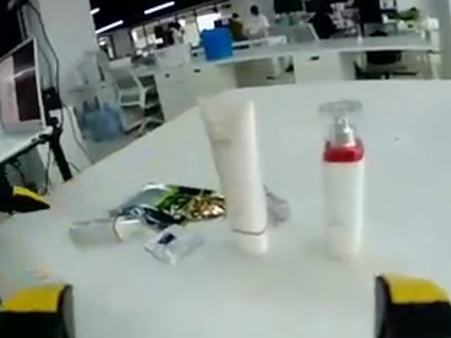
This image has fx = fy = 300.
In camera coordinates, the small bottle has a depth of ten inches.
